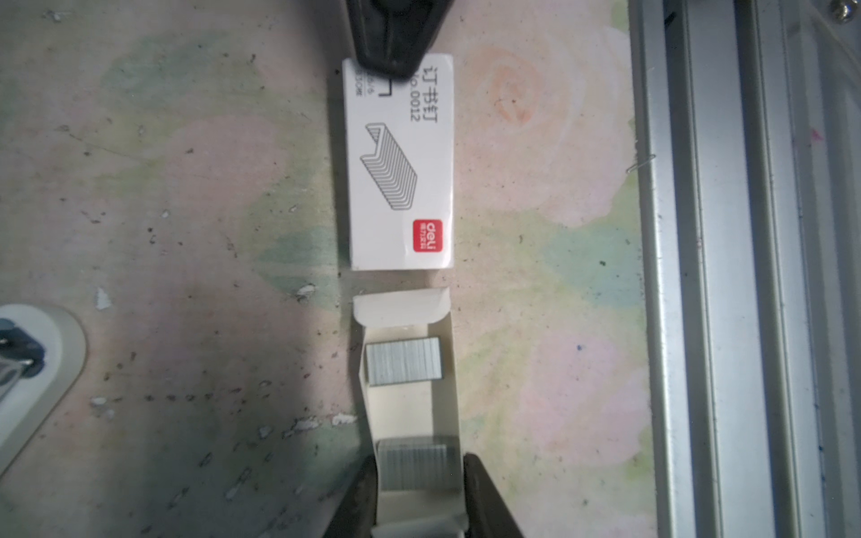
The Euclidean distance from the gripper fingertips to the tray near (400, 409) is 2.0 cm.
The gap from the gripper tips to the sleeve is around 8.7 cm.
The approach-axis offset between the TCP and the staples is 0.7 cm.
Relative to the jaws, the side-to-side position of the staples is 0.4 cm to the left.
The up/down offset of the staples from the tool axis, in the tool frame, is 3.3 cm up.
